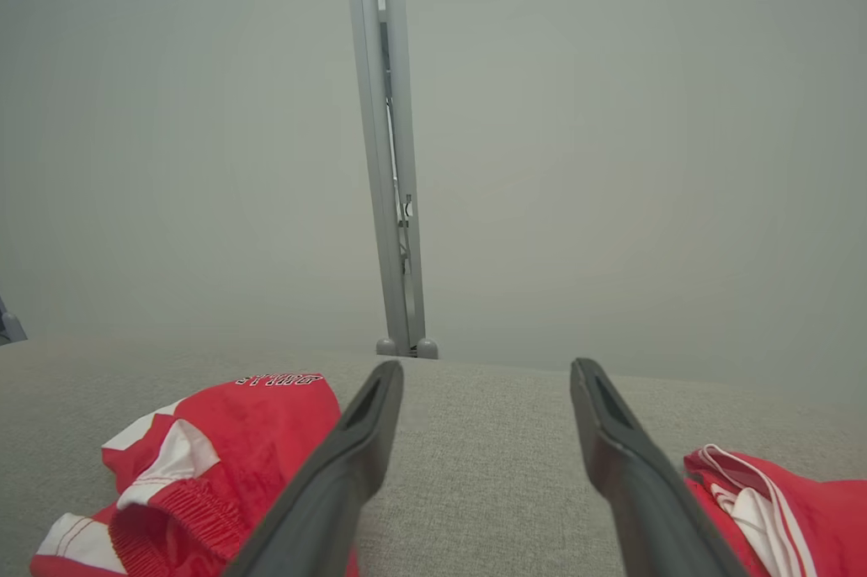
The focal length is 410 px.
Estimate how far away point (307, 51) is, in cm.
59.9
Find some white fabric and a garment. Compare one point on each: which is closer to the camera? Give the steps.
White fabric: pixel (79, 541), depth ≈ 20.5 cm
Garment: pixel (206, 457), depth ≈ 23.6 cm
Compare the depths: 20.5 < 23.6
Closer: white fabric
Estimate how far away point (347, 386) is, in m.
0.383
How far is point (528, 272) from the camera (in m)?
0.666
